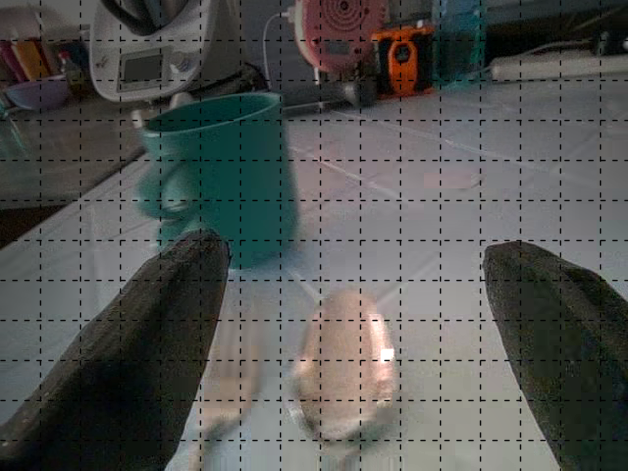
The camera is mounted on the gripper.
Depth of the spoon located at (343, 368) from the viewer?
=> Roughly 16.6 centimetres.
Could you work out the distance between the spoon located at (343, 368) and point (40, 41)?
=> Roughly 125.4 centimetres.
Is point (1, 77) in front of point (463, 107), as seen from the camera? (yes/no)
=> No.
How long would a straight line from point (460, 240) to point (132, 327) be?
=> Roughly 21.6 centimetres.
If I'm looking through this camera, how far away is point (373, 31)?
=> Roughly 58.0 centimetres.
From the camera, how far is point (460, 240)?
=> Roughly 24.3 centimetres.
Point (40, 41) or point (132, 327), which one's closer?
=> Point (132, 327).
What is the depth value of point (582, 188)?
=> Roughly 27.7 centimetres.
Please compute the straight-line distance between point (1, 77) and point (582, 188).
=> Roughly 128.6 centimetres.
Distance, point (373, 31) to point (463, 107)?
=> Roughly 19.9 centimetres.
